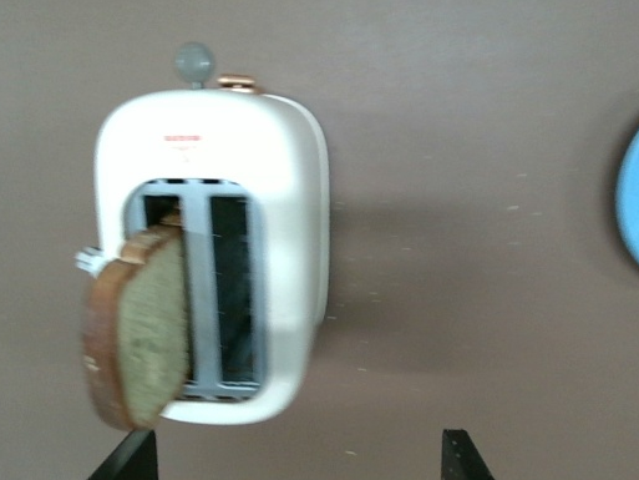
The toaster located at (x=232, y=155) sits 17.3 cm from the gripper's fingertips.
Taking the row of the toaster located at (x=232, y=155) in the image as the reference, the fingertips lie below it.
